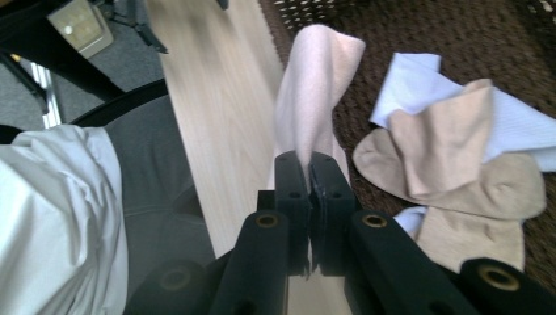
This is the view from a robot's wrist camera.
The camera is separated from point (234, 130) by 355 mm.
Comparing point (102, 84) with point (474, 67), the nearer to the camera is point (474, 67).
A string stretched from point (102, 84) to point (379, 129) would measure 577 mm.
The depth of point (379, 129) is 302 mm.
